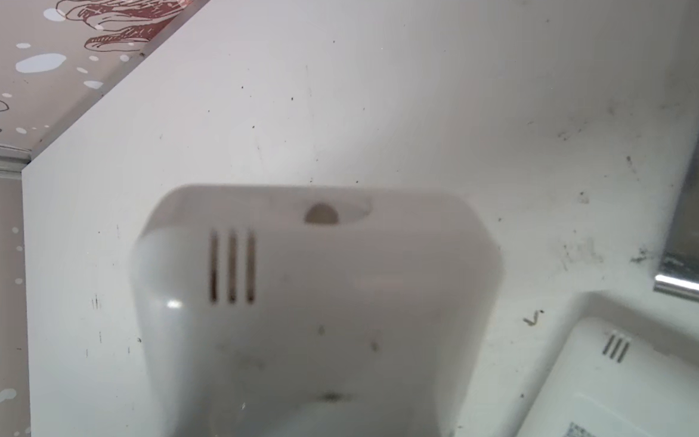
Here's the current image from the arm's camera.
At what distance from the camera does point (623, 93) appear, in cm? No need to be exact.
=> around 18 cm
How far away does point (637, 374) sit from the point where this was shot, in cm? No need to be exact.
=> around 16 cm
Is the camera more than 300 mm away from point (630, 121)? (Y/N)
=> N
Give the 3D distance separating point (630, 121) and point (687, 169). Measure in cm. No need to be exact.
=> around 3 cm
